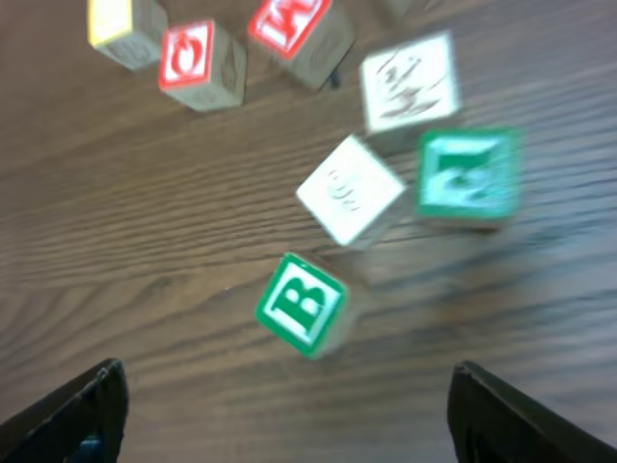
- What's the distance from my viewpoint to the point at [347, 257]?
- 18.2 centimeters
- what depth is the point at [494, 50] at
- 16.8 centimeters
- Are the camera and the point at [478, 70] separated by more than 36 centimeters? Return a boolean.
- False
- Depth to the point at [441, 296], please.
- 16.7 centimeters
